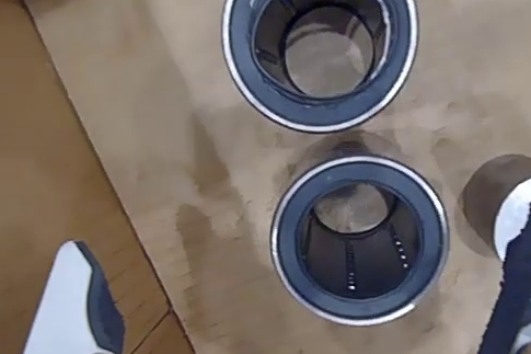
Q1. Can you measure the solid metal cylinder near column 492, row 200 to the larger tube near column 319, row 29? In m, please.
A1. 0.090

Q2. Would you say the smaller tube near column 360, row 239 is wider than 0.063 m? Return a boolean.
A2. false

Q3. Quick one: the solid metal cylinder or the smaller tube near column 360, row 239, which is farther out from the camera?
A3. smaller tube

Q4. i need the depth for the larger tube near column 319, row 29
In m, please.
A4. 0.195

